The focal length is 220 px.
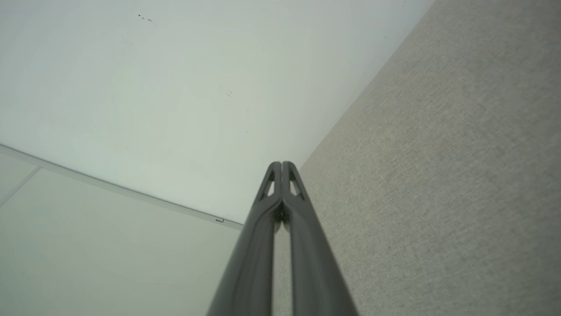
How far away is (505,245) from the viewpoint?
0.423 feet

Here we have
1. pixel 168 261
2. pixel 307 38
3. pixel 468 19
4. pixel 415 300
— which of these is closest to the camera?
pixel 415 300

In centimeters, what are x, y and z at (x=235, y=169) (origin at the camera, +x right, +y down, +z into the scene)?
(-16.7, 5.0, 81.5)

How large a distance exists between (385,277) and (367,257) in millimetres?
28

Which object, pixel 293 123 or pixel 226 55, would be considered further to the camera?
pixel 293 123

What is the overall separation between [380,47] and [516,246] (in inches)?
19.93

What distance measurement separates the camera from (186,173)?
84.9 centimetres

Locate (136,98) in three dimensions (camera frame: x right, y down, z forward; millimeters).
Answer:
(-446, -178, 659)

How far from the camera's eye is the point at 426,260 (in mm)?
170

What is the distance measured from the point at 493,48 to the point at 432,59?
71 mm

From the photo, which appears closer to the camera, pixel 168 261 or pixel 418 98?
pixel 418 98

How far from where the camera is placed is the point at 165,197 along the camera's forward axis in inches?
37.76

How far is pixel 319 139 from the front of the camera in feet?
2.276

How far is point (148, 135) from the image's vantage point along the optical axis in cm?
74.6

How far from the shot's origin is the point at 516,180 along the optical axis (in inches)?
5.31

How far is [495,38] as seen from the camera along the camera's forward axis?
180 mm

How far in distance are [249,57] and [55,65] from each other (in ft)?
1.957

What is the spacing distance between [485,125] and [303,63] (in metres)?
0.453

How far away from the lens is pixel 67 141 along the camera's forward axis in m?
0.797

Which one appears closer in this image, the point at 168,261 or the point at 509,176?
the point at 509,176

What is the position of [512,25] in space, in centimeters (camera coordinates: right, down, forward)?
(19.8, -11.1, 17.0)

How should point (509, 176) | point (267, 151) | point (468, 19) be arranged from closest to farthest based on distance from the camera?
1. point (509, 176)
2. point (468, 19)
3. point (267, 151)

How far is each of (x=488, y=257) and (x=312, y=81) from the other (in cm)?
51.9
